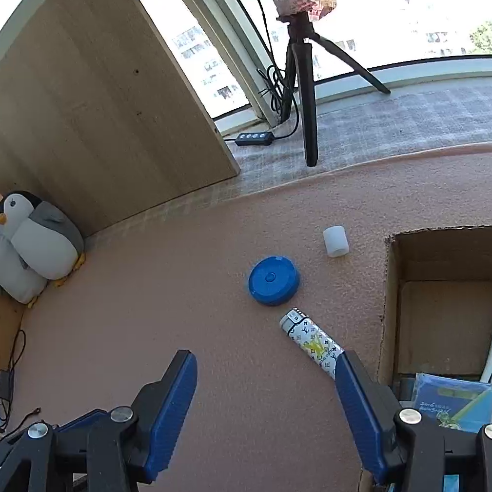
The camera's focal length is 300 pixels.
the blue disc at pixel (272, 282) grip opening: 4.9cm.
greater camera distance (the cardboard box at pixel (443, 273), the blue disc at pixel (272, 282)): The blue disc.
